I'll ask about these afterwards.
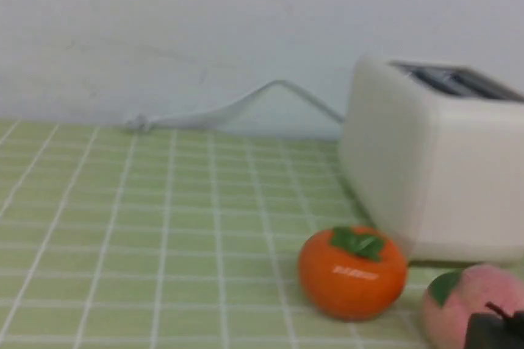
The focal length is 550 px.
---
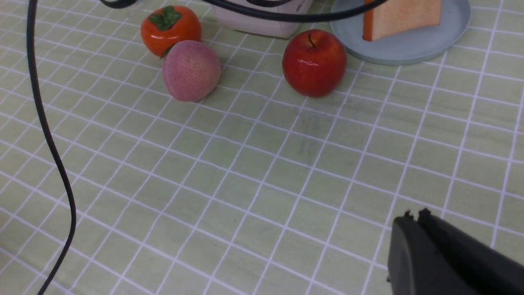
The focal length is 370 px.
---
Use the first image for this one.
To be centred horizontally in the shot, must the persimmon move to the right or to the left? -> left
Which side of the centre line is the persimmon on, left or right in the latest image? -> left
